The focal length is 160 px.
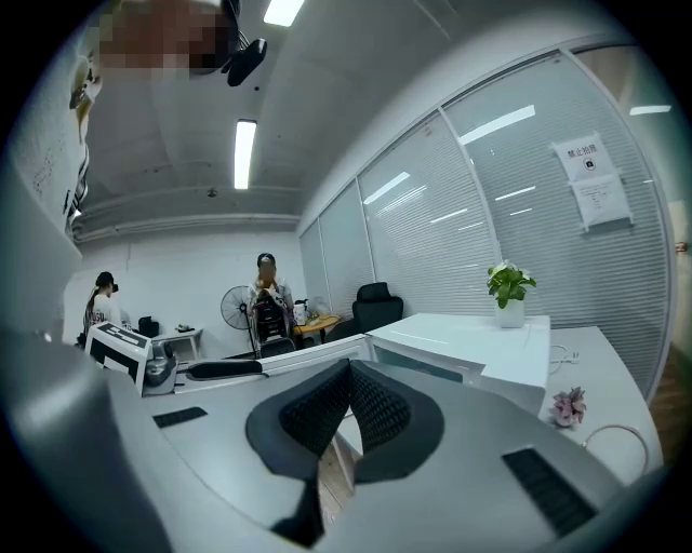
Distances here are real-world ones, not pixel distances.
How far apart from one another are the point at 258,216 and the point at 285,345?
9.101 feet

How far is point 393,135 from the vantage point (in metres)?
1.30

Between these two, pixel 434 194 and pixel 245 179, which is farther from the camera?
pixel 245 179

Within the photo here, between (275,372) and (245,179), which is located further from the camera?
(245,179)

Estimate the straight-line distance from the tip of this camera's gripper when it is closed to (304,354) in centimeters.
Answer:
38.5

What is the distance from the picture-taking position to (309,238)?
10.604 ft

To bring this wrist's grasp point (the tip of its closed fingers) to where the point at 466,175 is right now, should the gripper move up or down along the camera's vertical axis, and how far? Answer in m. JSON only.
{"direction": "up", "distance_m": 0.738}

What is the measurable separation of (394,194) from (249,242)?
3.35m

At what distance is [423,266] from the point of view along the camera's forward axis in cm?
127.6

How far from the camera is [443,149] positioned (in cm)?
95.8

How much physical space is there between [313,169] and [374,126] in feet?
5.56

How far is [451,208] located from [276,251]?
356.9 centimetres

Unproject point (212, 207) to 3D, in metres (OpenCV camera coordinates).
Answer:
(-3.064, -1.508, 2.904)

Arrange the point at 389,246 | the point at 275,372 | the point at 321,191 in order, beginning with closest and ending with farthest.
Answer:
the point at 275,372, the point at 389,246, the point at 321,191

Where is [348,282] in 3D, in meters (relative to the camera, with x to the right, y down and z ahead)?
(0.010, 0.110, 2.210)

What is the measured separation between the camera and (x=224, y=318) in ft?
8.60

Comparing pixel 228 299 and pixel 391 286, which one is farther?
pixel 228 299

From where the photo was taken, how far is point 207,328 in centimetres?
274.3

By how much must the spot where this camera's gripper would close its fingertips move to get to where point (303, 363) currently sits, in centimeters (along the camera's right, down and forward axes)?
(-11.9, 20.0, 31.2)

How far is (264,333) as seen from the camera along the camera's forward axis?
1489 millimetres

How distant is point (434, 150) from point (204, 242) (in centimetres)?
434.3

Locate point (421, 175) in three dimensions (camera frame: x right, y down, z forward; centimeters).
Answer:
(60.9, -82.5, 116.8)

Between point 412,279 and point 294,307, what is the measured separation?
1561 mm

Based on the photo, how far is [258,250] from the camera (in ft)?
11.36

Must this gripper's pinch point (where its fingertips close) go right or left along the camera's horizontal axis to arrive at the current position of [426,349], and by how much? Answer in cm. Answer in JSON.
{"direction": "right", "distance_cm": 18.1}

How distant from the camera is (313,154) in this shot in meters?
2.76

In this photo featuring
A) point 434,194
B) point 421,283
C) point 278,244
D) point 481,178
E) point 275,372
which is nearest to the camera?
point 275,372
